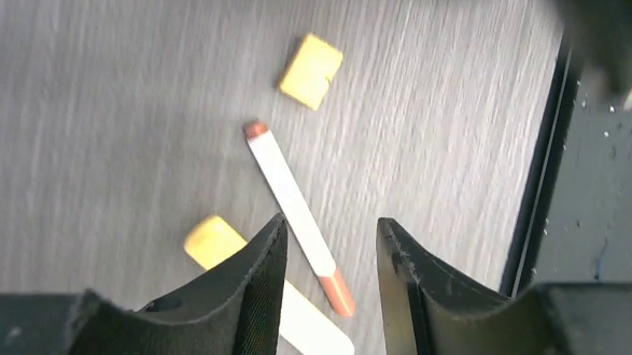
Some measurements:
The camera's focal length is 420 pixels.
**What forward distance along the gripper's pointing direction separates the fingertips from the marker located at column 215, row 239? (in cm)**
~2.6cm

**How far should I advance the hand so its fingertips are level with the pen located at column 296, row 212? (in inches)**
~1.9in

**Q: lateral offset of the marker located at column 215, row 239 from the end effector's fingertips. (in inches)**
Left: 2.4in

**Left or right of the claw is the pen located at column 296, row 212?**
Left

